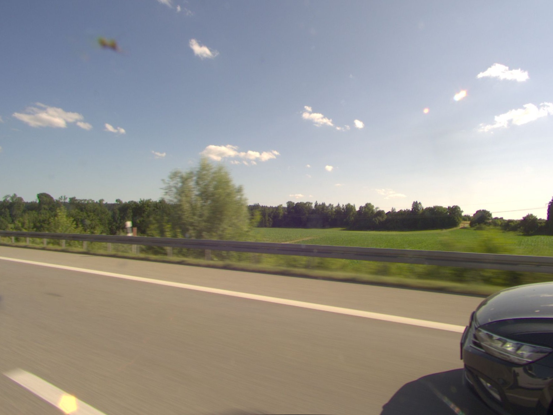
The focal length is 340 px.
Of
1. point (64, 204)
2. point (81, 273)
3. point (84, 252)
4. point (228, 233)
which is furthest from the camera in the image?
point (64, 204)

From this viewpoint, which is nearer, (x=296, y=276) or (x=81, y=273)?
(x=296, y=276)

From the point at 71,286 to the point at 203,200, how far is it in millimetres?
14048

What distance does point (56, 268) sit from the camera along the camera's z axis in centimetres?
1004

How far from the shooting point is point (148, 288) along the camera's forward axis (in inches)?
286

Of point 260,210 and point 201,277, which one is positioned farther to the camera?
point 260,210

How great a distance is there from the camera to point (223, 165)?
21.7m

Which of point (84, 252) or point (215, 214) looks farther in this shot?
point (215, 214)

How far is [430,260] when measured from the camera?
7.20 meters

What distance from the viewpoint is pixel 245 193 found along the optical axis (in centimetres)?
2020

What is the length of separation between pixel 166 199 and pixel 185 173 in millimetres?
1765

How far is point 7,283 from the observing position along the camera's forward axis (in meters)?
7.88

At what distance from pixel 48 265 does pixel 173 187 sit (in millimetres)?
9382

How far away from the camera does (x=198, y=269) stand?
31.8 feet

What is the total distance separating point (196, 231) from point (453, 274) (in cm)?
1206

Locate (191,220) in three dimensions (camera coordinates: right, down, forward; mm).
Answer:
(-4388, 651, 17657)

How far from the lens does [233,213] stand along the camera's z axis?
1982cm

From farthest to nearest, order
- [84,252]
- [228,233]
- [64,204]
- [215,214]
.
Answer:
[64,204] > [215,214] > [228,233] > [84,252]

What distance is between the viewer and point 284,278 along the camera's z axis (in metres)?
8.23

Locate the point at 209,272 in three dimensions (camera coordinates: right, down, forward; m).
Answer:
(-1.79, 1.67, 9.13)

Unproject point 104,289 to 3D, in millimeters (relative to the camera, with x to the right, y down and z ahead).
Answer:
(-3535, 1635, 7121)

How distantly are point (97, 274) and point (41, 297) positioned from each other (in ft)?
8.31

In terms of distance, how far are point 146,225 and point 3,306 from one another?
45.3ft
